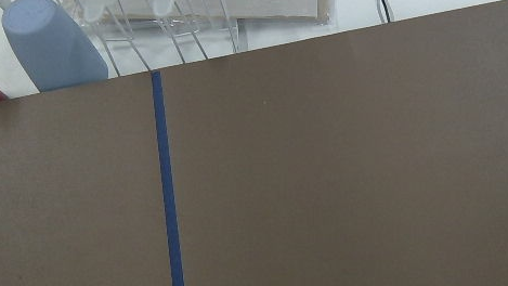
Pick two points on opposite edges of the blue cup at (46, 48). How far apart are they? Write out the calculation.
Real size ≈ 6.9 cm
Edges: (22, 66), (78, 27)
Size in the image = √((78 − 22)² + (66 − 27)²) = 68 px
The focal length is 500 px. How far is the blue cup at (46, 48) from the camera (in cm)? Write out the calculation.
Depth = focal length × real size / size in the image = 500 × 6.9 / 68 = 50.7 cm
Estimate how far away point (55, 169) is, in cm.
49.2
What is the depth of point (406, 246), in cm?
45.7
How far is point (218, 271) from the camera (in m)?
0.452
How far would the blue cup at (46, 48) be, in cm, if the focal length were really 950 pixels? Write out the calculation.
Depth = focal length × real size / size in the image = 950 × 6.9 / 68 = 96.4 cm
